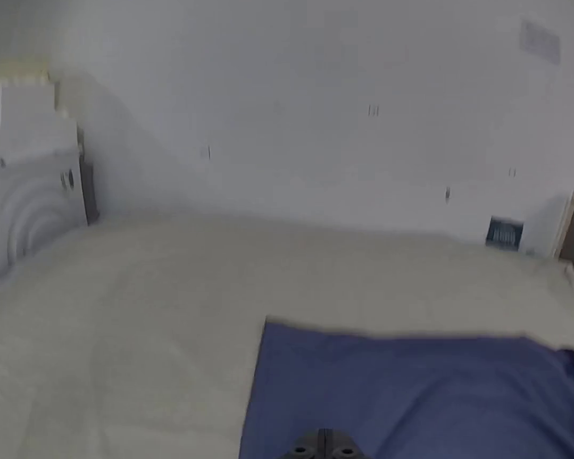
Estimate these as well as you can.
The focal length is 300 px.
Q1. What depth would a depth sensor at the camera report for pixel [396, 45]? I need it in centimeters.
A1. approximately 98.5 centimeters

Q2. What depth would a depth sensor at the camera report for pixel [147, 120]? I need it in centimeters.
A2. approximately 122.5 centimeters

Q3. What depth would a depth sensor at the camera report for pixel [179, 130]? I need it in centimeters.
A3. approximately 121.5 centimeters

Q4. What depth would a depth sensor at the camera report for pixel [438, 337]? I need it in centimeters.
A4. approximately 46.4 centimeters

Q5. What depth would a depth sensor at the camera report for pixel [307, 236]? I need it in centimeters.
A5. approximately 98.7 centimeters

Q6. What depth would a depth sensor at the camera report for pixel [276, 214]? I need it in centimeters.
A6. approximately 124.9 centimeters

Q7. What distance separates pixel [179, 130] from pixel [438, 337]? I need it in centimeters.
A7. approximately 121.5 centimeters

